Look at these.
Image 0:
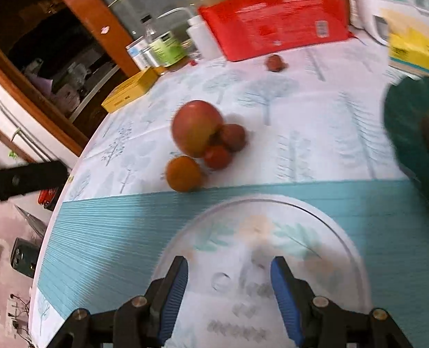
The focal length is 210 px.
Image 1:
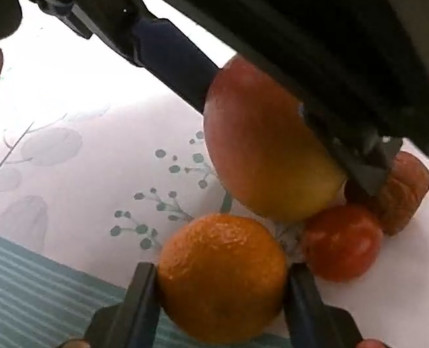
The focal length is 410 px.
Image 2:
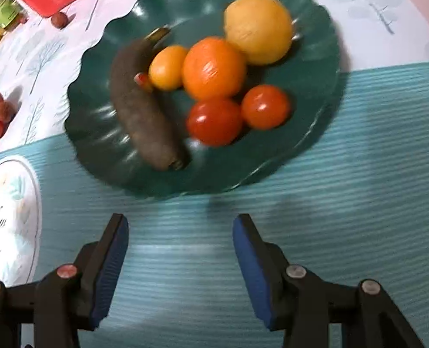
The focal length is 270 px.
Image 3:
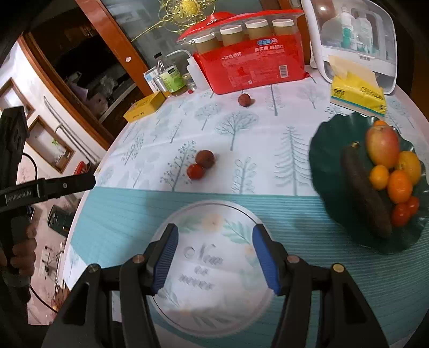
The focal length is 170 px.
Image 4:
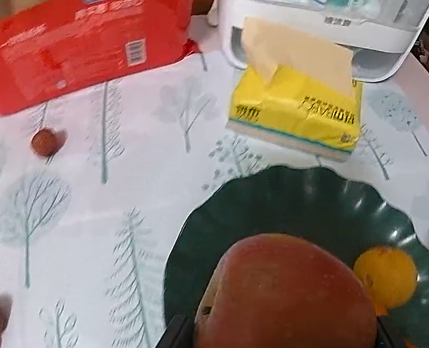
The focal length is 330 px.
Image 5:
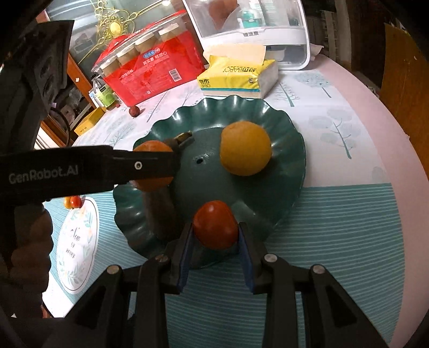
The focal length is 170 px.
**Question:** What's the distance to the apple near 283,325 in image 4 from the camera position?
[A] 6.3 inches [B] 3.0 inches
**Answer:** B

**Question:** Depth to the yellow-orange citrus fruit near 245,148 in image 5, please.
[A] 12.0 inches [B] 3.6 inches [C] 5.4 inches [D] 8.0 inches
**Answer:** C

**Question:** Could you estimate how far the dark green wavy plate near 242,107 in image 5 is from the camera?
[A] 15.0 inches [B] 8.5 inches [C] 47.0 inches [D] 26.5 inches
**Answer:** B

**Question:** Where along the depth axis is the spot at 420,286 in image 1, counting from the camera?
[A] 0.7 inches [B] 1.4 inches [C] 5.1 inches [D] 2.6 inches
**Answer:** C

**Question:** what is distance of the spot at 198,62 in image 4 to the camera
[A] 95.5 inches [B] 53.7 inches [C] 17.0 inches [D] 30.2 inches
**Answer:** C

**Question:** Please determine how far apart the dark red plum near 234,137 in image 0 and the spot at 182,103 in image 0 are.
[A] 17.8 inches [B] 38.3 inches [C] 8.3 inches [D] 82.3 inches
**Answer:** C

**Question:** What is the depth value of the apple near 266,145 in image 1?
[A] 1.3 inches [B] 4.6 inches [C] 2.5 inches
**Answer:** B

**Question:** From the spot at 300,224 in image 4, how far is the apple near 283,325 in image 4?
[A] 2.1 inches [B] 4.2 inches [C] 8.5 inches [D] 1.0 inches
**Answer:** C

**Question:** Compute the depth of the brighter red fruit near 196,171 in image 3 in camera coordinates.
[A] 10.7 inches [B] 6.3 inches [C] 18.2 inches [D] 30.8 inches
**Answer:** A

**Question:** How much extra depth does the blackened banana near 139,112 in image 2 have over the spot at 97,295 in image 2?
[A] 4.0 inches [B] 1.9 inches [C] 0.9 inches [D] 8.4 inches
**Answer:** A

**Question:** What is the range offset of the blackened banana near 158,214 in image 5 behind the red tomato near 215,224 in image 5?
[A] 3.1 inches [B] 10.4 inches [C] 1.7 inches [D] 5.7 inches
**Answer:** C

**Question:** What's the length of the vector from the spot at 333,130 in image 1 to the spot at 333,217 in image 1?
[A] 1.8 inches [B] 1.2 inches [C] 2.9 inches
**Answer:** A

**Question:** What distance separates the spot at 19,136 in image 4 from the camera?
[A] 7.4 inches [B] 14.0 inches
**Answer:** B

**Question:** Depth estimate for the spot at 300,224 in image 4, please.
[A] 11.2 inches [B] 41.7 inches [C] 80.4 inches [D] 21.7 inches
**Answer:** A

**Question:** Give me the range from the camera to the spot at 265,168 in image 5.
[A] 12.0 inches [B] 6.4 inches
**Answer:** B

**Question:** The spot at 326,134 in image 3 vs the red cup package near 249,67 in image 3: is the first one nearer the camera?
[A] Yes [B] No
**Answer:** A

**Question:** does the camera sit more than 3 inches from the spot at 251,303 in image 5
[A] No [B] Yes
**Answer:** B

